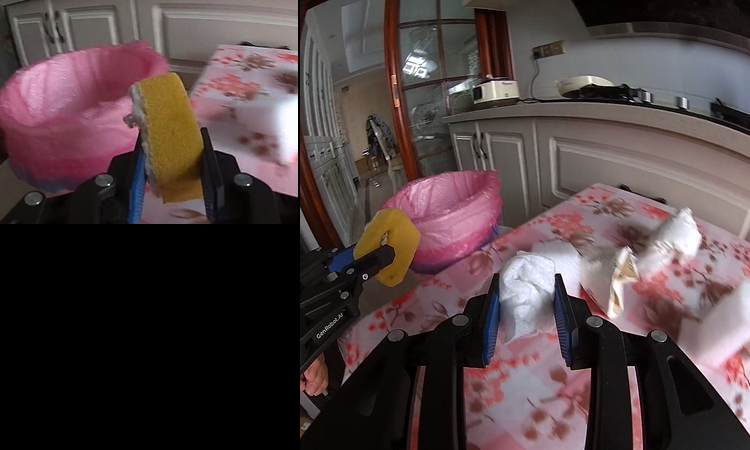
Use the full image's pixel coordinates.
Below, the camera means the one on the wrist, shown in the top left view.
Does the yellow sponge @ <171, 129> measure less than 1 centimeter from side to side?
Answer:
No
The yellow sponge @ <171, 129> — depth? Tell me briefly.
Answer:
Around 10.8 centimeters.
